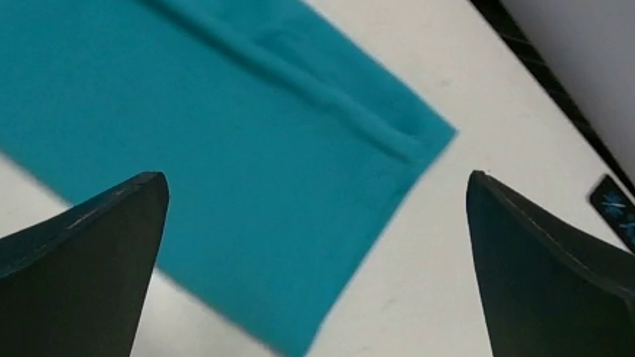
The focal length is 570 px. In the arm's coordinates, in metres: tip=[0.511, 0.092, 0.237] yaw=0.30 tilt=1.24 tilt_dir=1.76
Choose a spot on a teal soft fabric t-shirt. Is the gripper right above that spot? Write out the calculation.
Teal soft fabric t-shirt: pixel (66, 8)
Spot straight below the gripper: (216, 263)
Offset right in the image ≈ -0.105 m
Offset up in the image ≈ 0.151 m
Image right, in the arm's axes = (cos(yaw), sin(yaw)) = (cos(0.30), sin(0.30)) = (0.955, 0.296)
Image up, in the arm's axes = (-sin(yaw), cos(yaw)) = (-0.296, 0.955)
Move = offset right × image right + offset up × image up = -0.105 × (0.955, 0.296) + 0.151 × (-0.296, 0.955) = (-0.145, 0.113) m
Target = tip + move = (0.511, 0.092) + (-0.145, 0.113) = (0.366, 0.205) m
Length of the move = √((-0.145)² + 0.113²) = 0.184 m
Lined up (within 0.02 m)? 0.184 ≥ 0.02, so no
